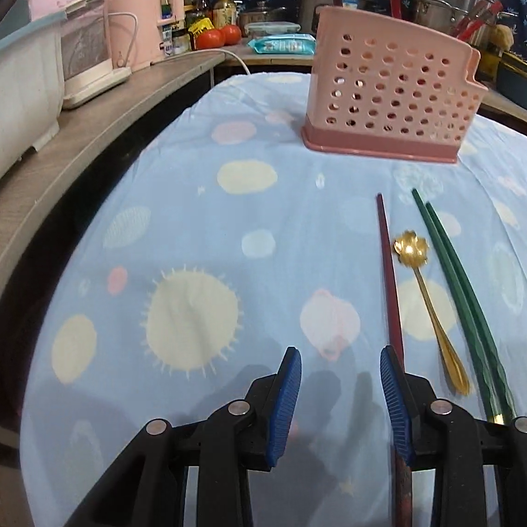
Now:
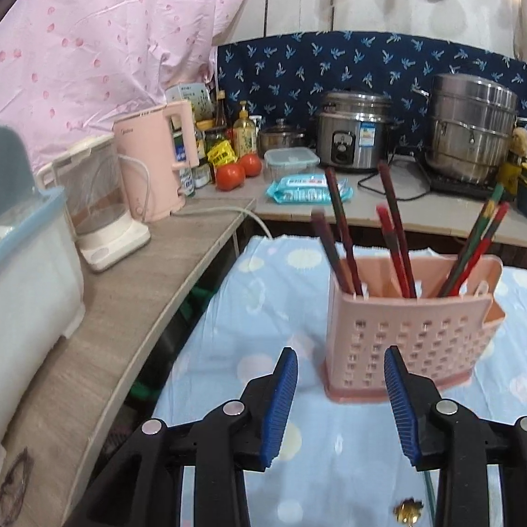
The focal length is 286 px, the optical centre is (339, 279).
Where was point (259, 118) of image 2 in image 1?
[239, 3]
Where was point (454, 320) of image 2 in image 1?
[437, 58]
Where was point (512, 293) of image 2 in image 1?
[491, 129]
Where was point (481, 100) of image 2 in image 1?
out of view
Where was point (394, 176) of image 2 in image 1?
hidden
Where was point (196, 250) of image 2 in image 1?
[177, 72]
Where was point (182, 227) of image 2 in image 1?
[163, 66]
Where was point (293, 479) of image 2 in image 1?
[265, 211]
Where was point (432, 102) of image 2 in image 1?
out of view
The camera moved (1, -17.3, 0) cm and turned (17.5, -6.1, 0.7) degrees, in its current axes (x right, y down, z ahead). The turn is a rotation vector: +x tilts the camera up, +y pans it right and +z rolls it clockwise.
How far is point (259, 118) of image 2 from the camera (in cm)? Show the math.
In image 1: (239, 3)
Lens distortion: too large to triangulate
Estimated depth ≈ 97.8 cm
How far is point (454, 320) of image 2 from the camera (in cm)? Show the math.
In image 1: (437, 58)
Lens distortion: too large to triangulate
Estimated depth ≈ 22.9 cm
